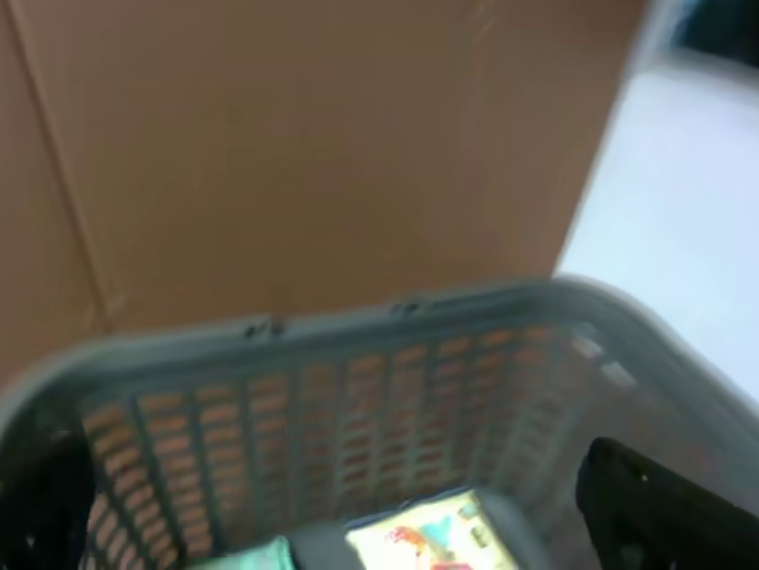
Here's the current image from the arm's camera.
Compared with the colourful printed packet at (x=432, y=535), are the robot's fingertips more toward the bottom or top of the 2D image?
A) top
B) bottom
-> A
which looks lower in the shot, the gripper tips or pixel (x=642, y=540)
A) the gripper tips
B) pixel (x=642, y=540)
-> B
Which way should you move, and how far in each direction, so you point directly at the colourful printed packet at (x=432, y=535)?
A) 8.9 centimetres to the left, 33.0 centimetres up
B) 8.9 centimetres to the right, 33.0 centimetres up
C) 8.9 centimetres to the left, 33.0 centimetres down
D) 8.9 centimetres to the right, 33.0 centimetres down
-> D
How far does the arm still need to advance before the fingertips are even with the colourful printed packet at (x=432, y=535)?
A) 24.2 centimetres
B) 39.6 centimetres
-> A
